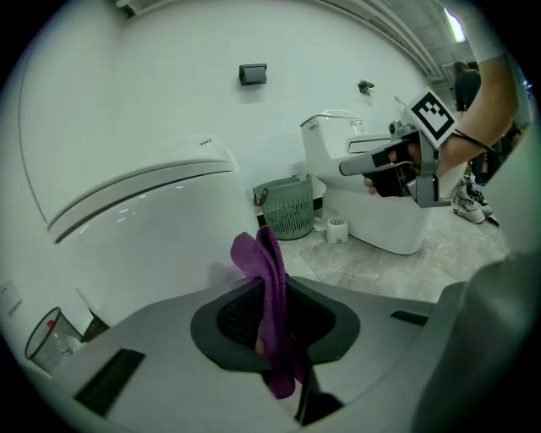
1. Quick check: how far is the cloth seen at (265,271) from the spot at pixel (307,255), in cm? A rough figure will do.
It comes to 52 centimetres.
2. How do the cloth seen at (265,271) and the spot at pixel (224,122) compare, which is closer to the camera?
The cloth seen at (265,271), by the look of it.
3. Tell me how far into the scene the spot at pixel (322,152) sits, measured from the camera. (in cm) A rough figure will do.
56 centimetres from the camera.
